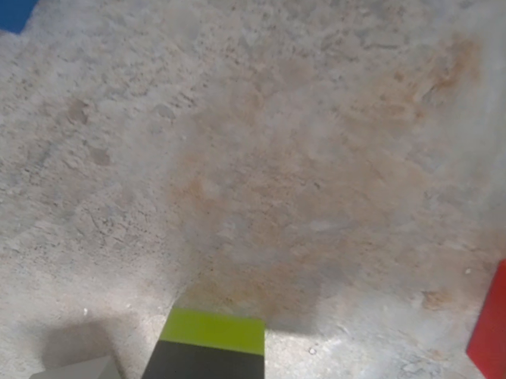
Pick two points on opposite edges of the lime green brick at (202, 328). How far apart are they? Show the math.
Physical size: about 3.2 cm
Endpoints: (165, 323), (264, 337)
Size in pixels = sqrt((264 - 165)^2 + (337 - 323)^2) = 100 px
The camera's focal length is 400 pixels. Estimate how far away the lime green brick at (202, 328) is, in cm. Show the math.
Distance = focal length * physical size / size in pixels = 400 * 3.2 / 100 = 12.8 cm
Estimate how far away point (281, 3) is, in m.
0.109
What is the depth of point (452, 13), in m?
0.106
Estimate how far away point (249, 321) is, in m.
0.135
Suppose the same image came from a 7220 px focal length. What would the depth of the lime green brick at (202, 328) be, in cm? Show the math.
Distance = focal length * physical size / size in pixels = 7220 * 3.2 / 100 = 231.0 cm
